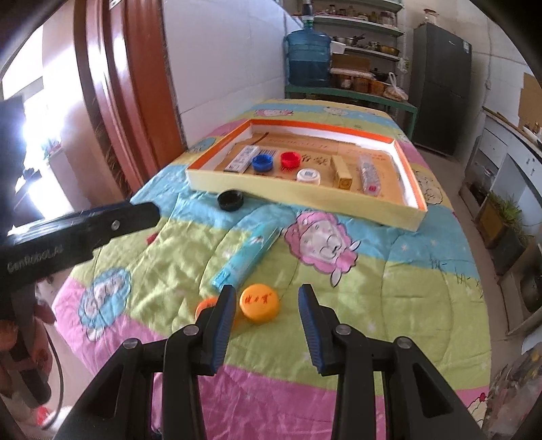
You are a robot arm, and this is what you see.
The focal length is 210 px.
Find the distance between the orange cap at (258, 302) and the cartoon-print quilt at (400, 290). Around 124 mm.
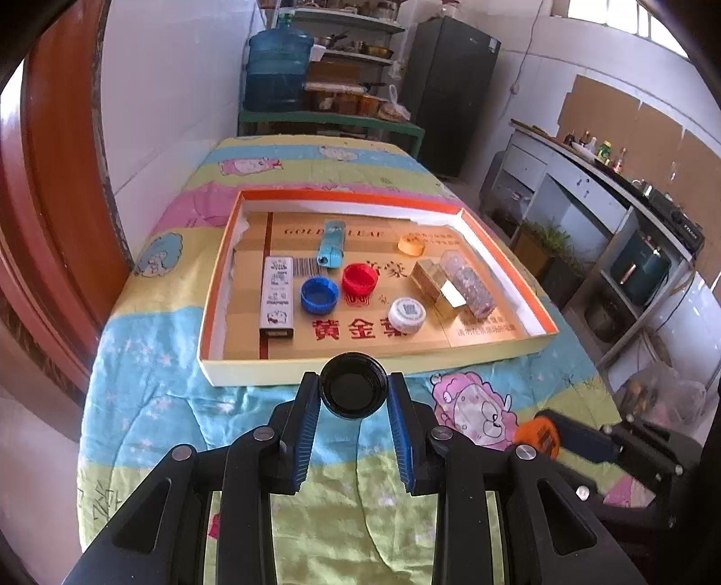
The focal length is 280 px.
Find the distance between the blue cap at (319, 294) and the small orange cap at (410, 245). Around 121 mm.
